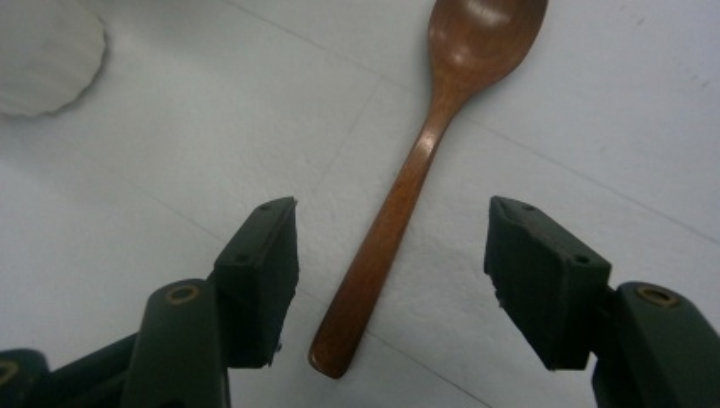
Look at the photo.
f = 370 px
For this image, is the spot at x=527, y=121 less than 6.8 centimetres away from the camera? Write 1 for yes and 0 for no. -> 0
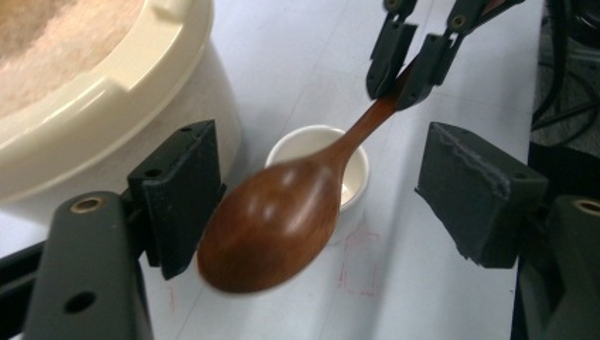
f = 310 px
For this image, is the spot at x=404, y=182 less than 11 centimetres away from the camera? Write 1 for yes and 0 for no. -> 0
